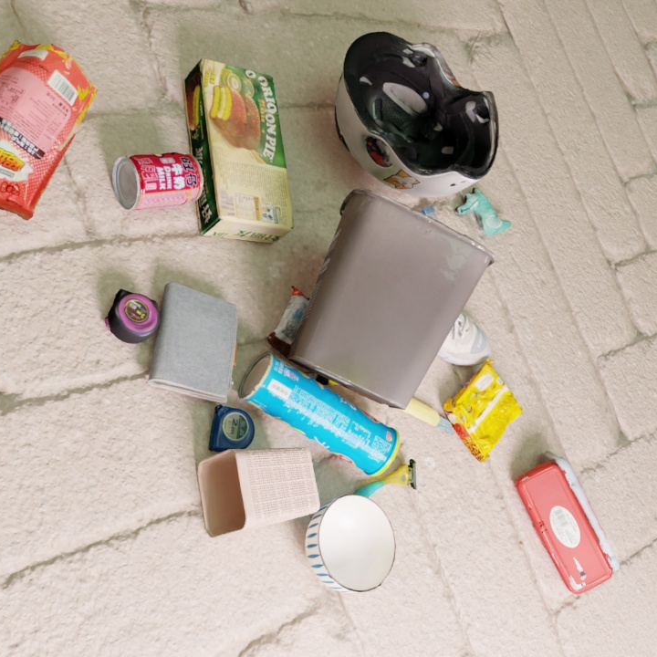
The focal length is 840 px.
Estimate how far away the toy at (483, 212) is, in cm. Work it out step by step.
Opposite edges: (466, 193), (502, 232)
True size ≈ 9.0 cm
Apparent size = √((502 - 466)² + (232 - 193)²) = 53 px
Distance = focal length × true size / apparent size = 840 × 9.0 / 53 = 142.6 cm
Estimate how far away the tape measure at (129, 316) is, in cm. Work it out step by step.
Opposite edges: (144, 295), (123, 342)
True size ≈ 6.0 cm
Apparent size = √((144 - 123)² + (342 - 295)²) = 51 px
Distance = focal length × true size / apparent size = 840 × 6.0 / 51 = 98.8 cm
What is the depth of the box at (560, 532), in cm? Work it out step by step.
Opposite edges: (538, 465), (598, 585)
True size ≈ 20.9 cm
Apparent size = √((598 - 538)² + (585 - 465)²) = 134 px
Distance = focal length × true size / apparent size = 840 × 20.9 / 134 = 131.0 cm
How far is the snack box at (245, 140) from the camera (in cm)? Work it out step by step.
Opposite edges: (227, 64), (246, 241)
True size ≈ 24.0 cm
Apparent size = √((246 - 227)² + (241 - 64)²) = 178 px
Distance = focal length × true size / apparent size = 840 × 24.0 / 178 = 113.3 cm
